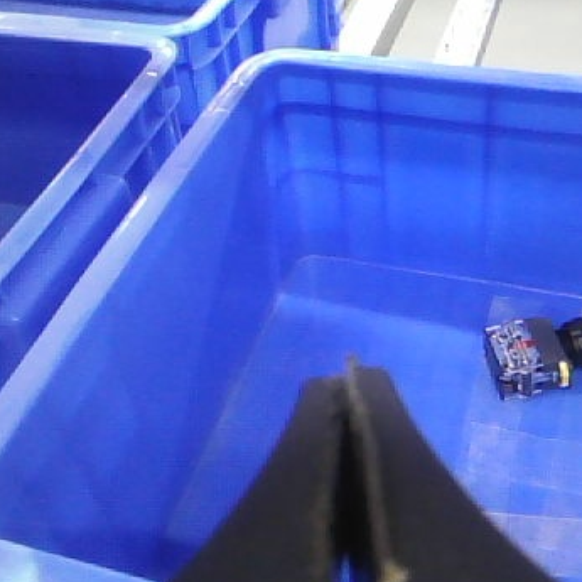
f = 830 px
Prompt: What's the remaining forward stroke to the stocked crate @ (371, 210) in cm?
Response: 40.4

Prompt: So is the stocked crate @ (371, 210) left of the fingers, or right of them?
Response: right

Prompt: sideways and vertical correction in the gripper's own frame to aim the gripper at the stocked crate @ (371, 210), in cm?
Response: 2.1 to the right; 11.8 down

